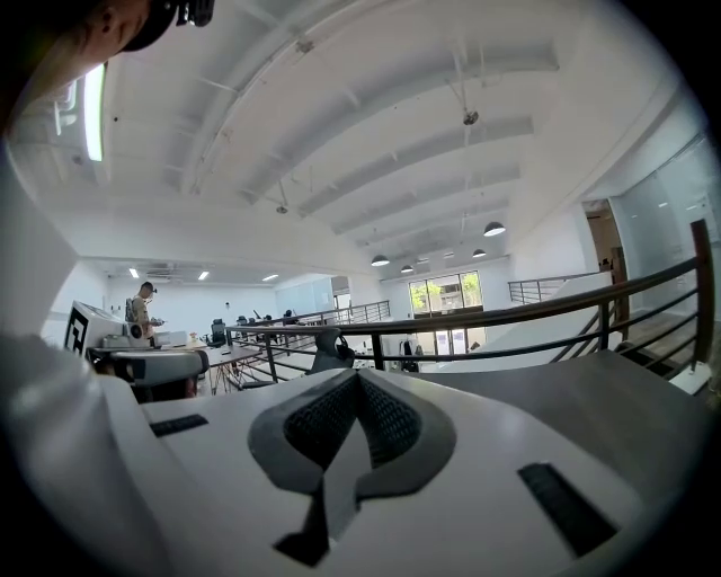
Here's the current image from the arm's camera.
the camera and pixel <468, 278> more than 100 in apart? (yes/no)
Yes.
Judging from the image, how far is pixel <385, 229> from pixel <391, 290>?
Roughly 259.4 cm.
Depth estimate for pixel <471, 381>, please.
Roughly 64.4 cm.
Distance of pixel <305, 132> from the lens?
Roughly 202.9 cm.
